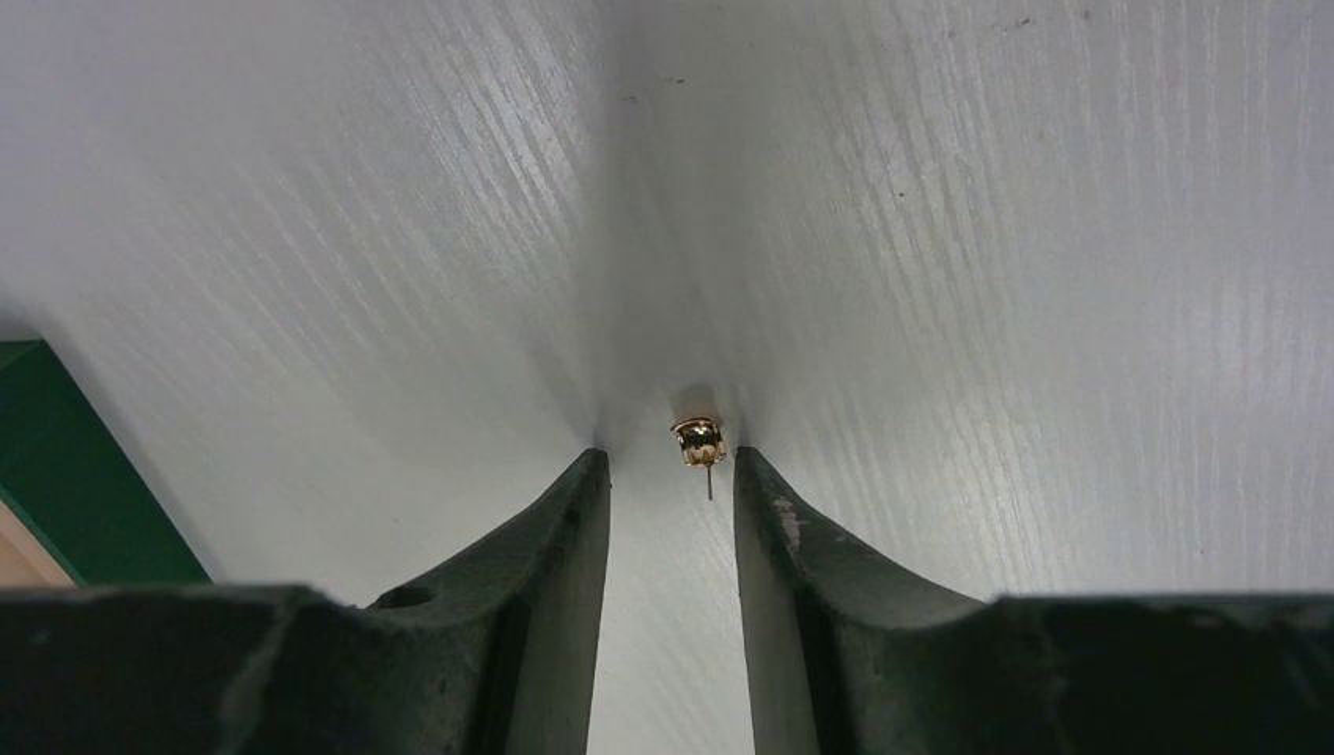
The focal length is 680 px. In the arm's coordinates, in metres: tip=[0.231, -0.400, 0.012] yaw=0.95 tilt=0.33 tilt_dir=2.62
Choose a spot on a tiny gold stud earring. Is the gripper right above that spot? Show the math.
Tiny gold stud earring: at (697, 431)
Spot straight below the gripper: (669, 460)
Gap right in the picture ≈ 0.006 m
Gap up in the picture ≈ 0.010 m
Picture right, in the arm's axes = (cos(yaw), sin(yaw)) = (cos(0.95), sin(0.95)) = (0.582, 0.813)
Picture up, in the arm's axes = (-sin(yaw), cos(yaw)) = (-0.813, 0.582)
Move = gap right × picture right + gap up × picture up = 0.006 × (0.582, 0.813) + 0.010 × (-0.813, 0.582) = (-0.005, 0.011) m
New position = tip + move = (0.231, -0.400) + (-0.005, 0.011) = (0.226, -0.389) m
Distance to move = √((-0.005)² + 0.011²) = 0.012 m
Lined up (within 0.02 m)? 0.012 < 0.02, so yes
